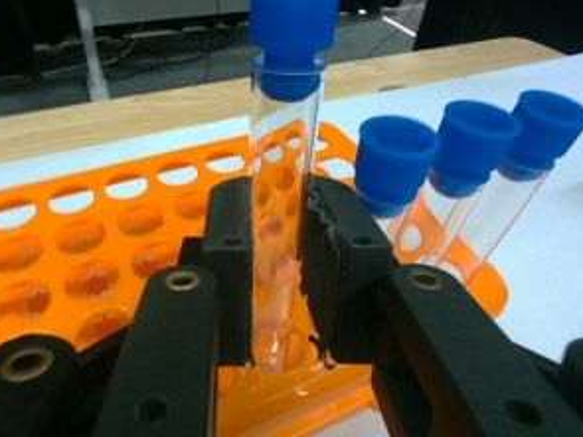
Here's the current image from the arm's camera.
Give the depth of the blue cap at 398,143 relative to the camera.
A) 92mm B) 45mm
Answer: A
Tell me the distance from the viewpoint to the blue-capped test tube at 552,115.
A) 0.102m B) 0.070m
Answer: A
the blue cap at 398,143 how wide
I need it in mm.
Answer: 15mm.
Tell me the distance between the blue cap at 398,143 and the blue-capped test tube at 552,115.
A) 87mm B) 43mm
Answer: B
